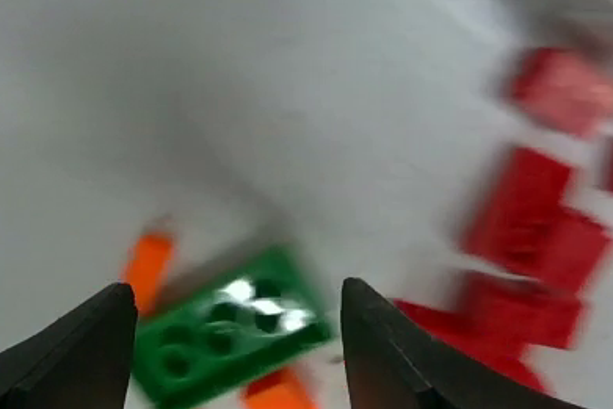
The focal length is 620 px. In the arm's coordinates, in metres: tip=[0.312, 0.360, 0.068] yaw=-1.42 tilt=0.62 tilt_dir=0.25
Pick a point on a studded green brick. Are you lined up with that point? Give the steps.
Studded green brick: pixel (232, 336)
Spot straight below the gripper: (250, 245)
Gap right in the picture: about -0.006 m
Gap up in the picture: about -0.027 m
Picture right, in the arm's axes = (cos(yaw), sin(yaw)) = (cos(-1.42), sin(-1.42)) = (0.150, -0.989)
Picture up, in the arm's axes = (-sin(yaw), cos(yaw)) = (0.989, 0.150)
Move = gap right * picture right + gap up * picture up = -0.006 * (0.150, -0.989) + (-0.027) * (0.989, 0.150) = (-0.028, 0.002) m
New position = tip + move = (0.312, 0.360) + (-0.028, 0.002) = (0.284, 0.362) m
Distance to move = sqrt((-0.028)^2 + 0.002^2) = 0.028 m
Lined up (within 0.02 m)? 0.028 >= 0.02, so no
